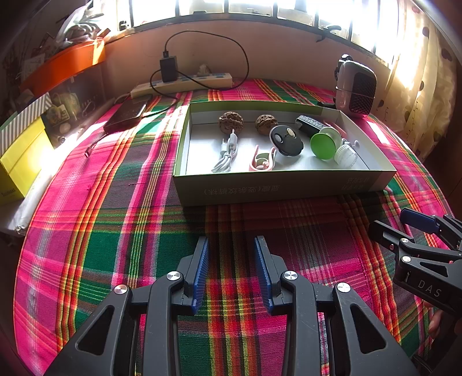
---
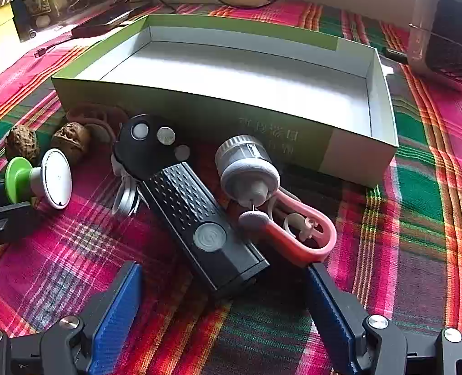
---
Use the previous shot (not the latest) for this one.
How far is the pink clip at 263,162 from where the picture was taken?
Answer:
0.160m.
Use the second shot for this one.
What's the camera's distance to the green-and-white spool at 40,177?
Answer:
0.119m.
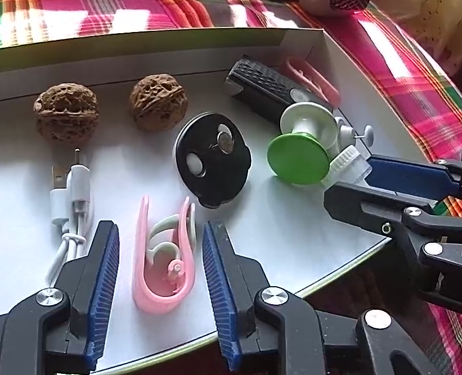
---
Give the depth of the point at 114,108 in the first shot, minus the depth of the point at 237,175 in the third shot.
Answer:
0.173m.
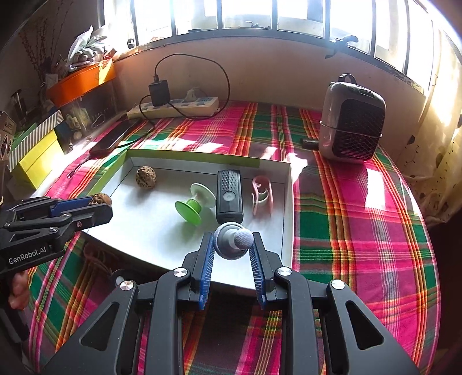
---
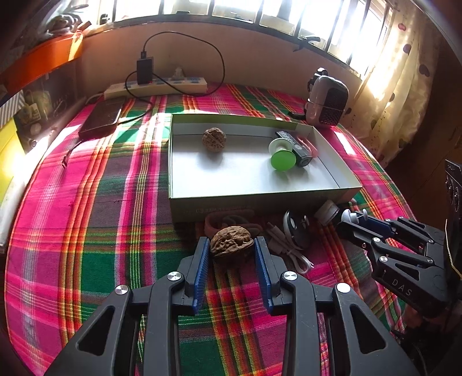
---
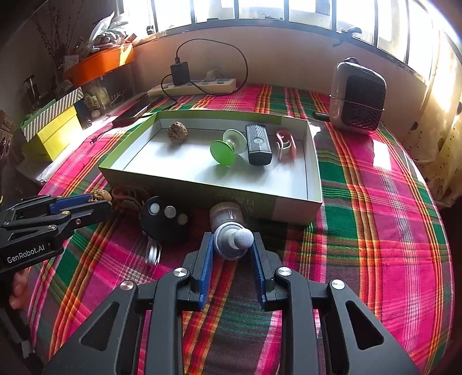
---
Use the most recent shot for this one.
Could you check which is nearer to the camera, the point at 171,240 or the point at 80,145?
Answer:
The point at 171,240.
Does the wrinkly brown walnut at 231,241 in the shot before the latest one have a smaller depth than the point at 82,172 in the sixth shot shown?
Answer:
Yes.
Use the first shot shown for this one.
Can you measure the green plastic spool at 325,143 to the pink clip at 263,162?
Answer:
0.086m.
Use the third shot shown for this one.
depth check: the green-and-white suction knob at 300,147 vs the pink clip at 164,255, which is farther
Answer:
The green-and-white suction knob.
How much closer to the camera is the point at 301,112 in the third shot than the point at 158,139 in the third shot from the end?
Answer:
0.139m.
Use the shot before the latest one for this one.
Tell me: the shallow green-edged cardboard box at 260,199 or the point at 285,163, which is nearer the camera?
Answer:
The shallow green-edged cardboard box at 260,199.
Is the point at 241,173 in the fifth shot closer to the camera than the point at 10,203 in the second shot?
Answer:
No.
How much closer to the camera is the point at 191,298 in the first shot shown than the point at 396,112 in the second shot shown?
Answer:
0.140m.
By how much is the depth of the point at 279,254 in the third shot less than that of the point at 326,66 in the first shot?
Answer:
0.245m.
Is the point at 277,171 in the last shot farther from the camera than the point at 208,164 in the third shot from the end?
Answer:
No.
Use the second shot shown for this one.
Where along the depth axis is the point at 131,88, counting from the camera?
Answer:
0.158m.
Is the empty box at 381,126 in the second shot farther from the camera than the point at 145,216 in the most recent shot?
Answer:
Yes.
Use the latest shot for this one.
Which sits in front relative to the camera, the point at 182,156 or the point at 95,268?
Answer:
The point at 95,268.
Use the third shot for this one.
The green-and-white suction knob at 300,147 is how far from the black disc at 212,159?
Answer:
0.045m.
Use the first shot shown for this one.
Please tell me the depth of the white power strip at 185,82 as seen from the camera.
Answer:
0.348m.
